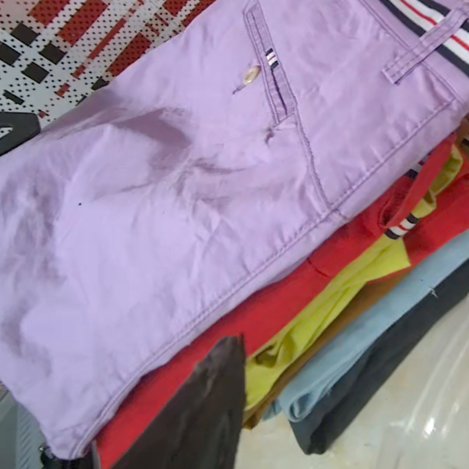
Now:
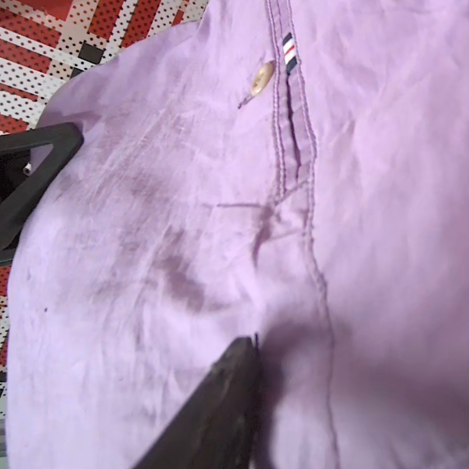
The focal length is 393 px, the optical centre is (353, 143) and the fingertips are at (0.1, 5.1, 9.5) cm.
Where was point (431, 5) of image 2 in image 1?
[358, 35]
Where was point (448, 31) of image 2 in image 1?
[366, 45]
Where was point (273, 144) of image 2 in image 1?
[267, 104]
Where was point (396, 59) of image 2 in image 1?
[340, 58]
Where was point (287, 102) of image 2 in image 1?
[274, 83]
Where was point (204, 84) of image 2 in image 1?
[194, 84]
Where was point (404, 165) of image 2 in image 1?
[349, 91]
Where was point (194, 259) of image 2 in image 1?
[217, 162]
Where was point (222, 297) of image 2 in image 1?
[244, 166]
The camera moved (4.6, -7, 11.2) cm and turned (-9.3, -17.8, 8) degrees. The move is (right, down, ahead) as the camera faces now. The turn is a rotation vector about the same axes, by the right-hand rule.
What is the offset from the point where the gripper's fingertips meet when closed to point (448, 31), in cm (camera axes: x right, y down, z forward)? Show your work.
Same point in image 1: (366, 45)
Lens distortion: small, but non-square pixels can throw off triangulation
Estimated depth ≈ 9.6 cm
Right of the camera ≈ 2.3 cm
Down from the camera ≈ -2.5 cm
From the fingertips = (right, down, depth) - fingertips = (2.3, -2.5, 9.6) - (0.1, 5.1, 9.5) = (2.2, -7.6, 0.1) cm
Would closing now pinch that exact spot? no
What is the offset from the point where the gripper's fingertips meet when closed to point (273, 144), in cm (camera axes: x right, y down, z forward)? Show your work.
Same point in image 1: (267, 104)
Lens distortion: small
Without the rotation = (267, 104) rotated by (9.3, 17.8, -8) degrees = (381, 43)
Parallax in x = 381 - 273 = 108 px
Pixels from centre = 381 - 353 = 28 px
Depth = (focal length * move right - pixels from centre * move ahead) / parallax = (393 * 4.6 - 28 * 11.2) / 108 = (1807.8 - 313.6) / 108 = 1494.2 / 108 = 13.8 cm
Right of the camera = (x - centre x) * depth / focal length = (273 - 353) * 13.8 / 393 = -2.8 cm
Down from the camera = (y - centre y) * depth / focal length = (144 - 143) * 13.8 / 393 = 0.0 cm
From the fingertips = (right, down, depth) - fingertips = (-2.8, 0.0, 13.8) - (0.1, 5.1, 9.5) = (-2.9, -5.1, 4.3) cm
Would closing now pinch that exact spot? no
